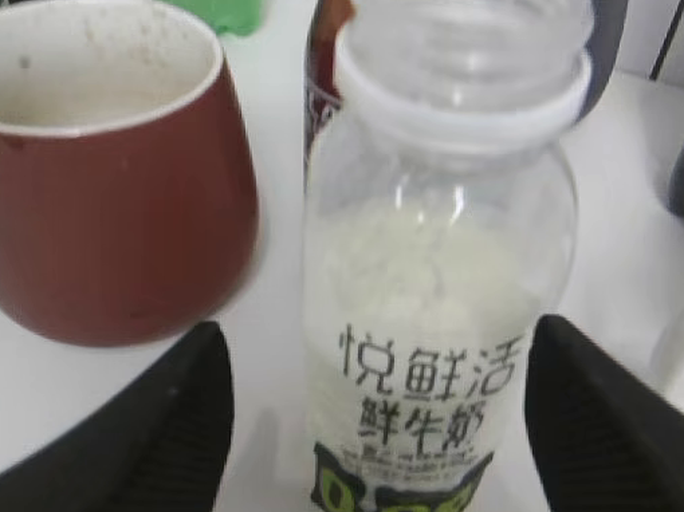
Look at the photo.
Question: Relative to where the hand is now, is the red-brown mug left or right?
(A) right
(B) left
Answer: B

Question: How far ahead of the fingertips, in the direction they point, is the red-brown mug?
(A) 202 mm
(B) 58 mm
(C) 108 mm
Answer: B

